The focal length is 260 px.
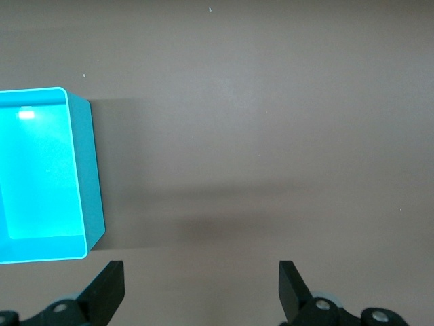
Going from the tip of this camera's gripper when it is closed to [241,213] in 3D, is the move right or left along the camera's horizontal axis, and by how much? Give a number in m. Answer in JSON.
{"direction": "right", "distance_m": 0.061}

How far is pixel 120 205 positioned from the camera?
588 millimetres

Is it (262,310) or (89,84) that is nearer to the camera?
(89,84)

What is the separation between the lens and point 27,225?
593 mm

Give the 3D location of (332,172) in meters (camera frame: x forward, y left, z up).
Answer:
(0.574, -0.249, -0.015)

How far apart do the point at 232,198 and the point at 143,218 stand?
0.20m

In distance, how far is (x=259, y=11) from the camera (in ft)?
1.74

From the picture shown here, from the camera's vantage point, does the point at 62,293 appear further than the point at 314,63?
Yes

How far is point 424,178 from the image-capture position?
0.57 m

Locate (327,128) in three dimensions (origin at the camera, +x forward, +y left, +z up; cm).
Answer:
(56.1, -23.3, 8.1)

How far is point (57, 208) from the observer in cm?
58.8

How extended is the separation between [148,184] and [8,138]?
31.7cm

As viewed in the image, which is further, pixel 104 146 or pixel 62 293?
pixel 62 293

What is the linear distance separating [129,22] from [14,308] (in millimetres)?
706

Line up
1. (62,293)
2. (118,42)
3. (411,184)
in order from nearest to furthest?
(118,42) < (411,184) < (62,293)

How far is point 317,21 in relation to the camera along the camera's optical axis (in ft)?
1.75

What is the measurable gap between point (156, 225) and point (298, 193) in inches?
12.80

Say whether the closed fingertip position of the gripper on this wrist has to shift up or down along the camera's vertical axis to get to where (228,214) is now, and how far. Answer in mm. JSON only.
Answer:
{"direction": "down", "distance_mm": 46}

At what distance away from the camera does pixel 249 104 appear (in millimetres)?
555

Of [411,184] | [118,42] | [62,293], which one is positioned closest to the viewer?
[118,42]

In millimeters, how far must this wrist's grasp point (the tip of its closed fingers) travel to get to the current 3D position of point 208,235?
442

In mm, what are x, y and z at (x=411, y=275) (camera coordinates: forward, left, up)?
(607, -447, -254)

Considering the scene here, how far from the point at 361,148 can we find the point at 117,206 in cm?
55.4

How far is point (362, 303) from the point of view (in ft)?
2.02

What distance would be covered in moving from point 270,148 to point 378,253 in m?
0.35

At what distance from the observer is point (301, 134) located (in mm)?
563

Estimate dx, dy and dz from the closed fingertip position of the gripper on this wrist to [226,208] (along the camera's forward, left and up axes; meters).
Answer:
(0.423, -0.028, -0.033)
